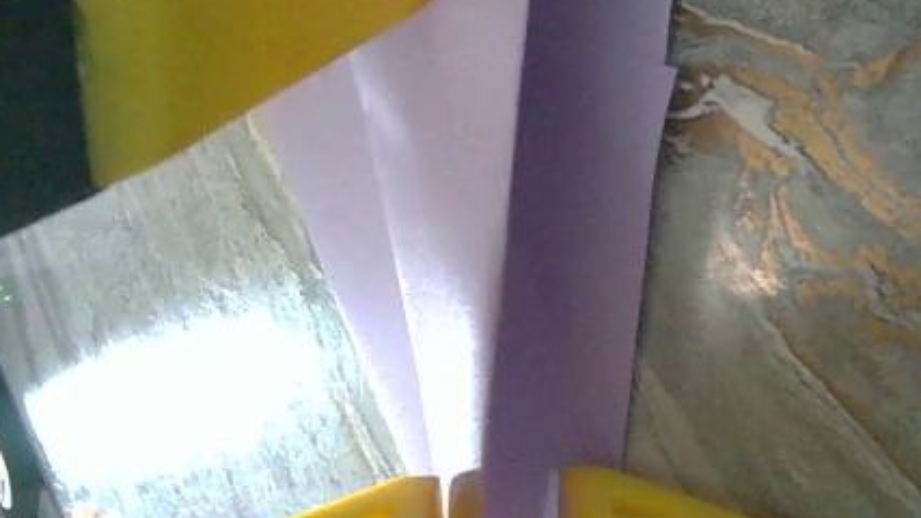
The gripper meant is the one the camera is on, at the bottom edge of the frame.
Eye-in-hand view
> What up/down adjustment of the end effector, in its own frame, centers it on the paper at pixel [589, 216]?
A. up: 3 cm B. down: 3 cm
A
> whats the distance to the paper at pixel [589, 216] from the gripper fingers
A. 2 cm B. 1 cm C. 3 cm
C
